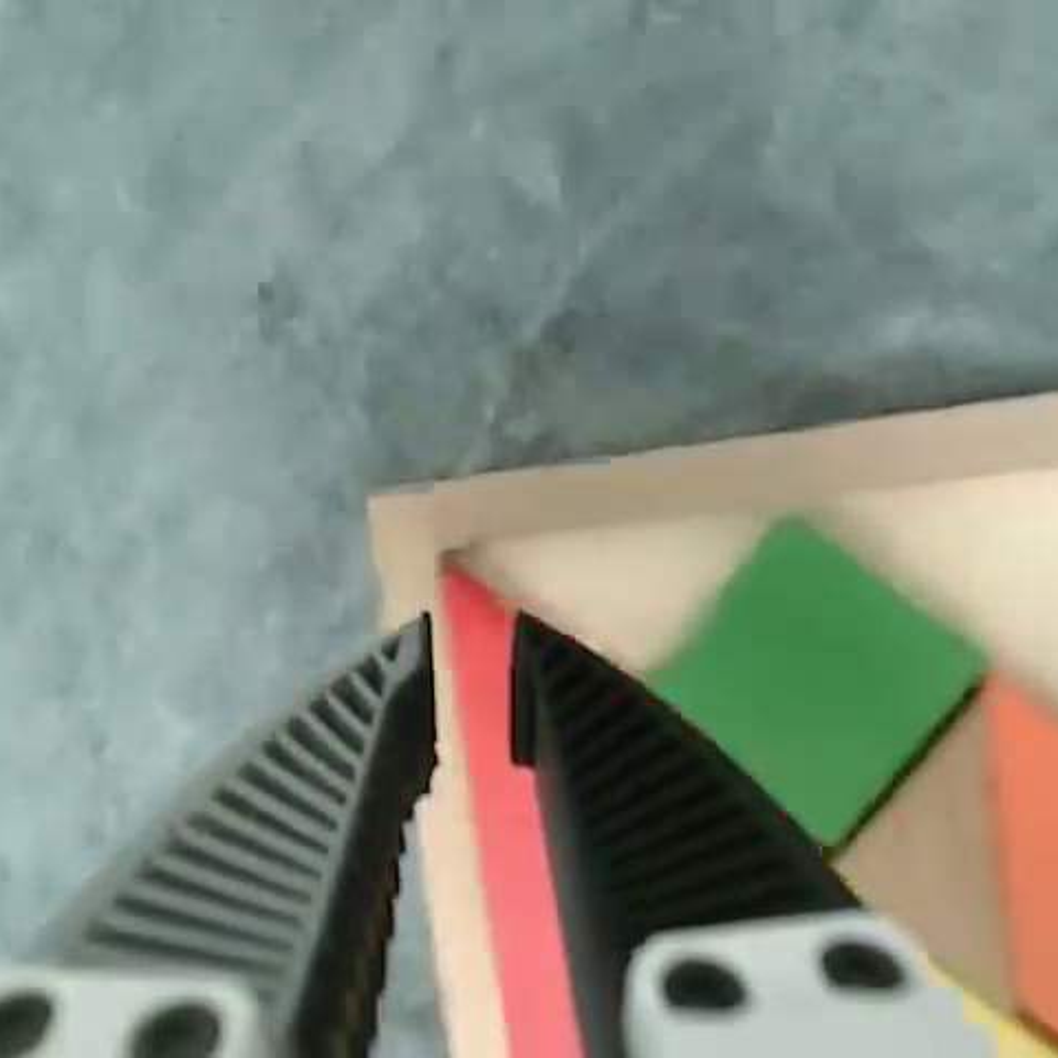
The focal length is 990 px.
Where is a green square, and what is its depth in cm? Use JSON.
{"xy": [816, 673], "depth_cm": 14.9}
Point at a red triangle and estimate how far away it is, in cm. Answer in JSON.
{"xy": [486, 838], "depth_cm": 15.7}
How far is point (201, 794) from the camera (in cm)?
9.4
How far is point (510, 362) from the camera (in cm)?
15.9
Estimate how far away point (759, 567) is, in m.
0.15
